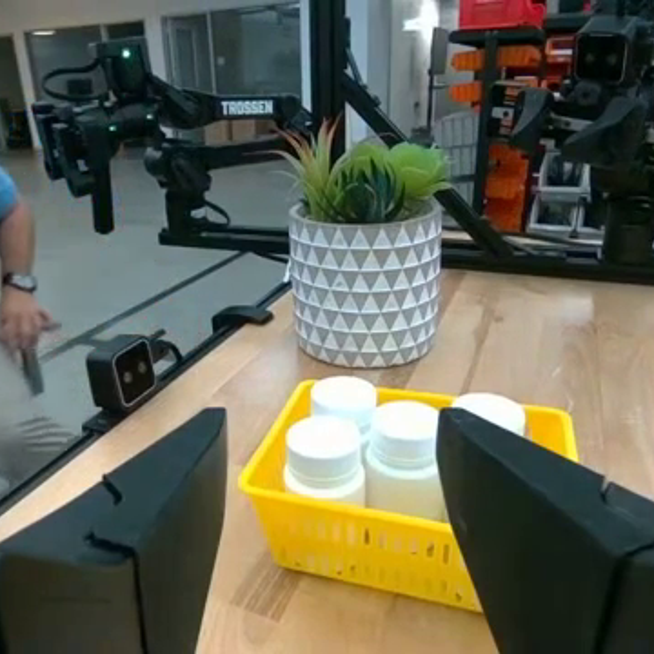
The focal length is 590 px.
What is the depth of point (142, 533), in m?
0.06
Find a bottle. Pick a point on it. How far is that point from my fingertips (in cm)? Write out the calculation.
Where the fingertips would meet: pixel (331, 431), depth ≈ 10.9 cm
Bottle: pixel (326, 462), depth ≈ 27.6 cm
Forward = object depth - fingertip depth = 27.6 - 10.9 = 16.7 cm
Right of the fingertips ≈ 1.4 cm
Down from the fingertips ≈ 4.3 cm
Distance = √(forward² + right² + down²) = √(16.7² + 1.4² + 4.3²) = 17.3 cm
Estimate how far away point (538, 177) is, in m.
2.29
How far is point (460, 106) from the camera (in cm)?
269.9
